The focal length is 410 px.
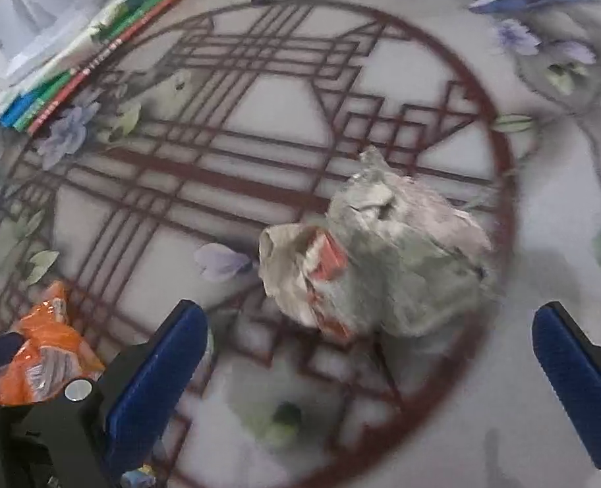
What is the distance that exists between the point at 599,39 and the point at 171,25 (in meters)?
0.42

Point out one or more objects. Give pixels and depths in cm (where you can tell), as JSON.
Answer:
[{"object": "crumpled newspaper wad", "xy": [383, 251], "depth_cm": 13.5}, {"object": "counter", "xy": [567, 398]}]

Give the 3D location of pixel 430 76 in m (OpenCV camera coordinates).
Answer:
(0.087, -0.114, 0.249)

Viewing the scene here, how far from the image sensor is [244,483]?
6.37 inches

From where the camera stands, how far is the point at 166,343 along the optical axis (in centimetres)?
9.6

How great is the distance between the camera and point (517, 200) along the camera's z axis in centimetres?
19.1

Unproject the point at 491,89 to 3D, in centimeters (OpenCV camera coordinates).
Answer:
(12.5, -10.1, 23.2)

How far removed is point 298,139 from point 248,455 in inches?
7.21

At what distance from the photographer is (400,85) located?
25.1 cm

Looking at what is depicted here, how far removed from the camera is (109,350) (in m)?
0.21

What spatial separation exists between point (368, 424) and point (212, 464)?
0.08 m

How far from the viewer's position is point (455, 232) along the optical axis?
14.1 cm

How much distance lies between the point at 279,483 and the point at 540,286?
151mm

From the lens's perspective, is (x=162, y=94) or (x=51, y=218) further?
(x=162, y=94)

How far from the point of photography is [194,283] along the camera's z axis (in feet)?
0.71

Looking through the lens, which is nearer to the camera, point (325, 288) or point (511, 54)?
point (325, 288)

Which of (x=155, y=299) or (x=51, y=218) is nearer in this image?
(x=155, y=299)

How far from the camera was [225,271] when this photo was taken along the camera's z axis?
0.710 feet
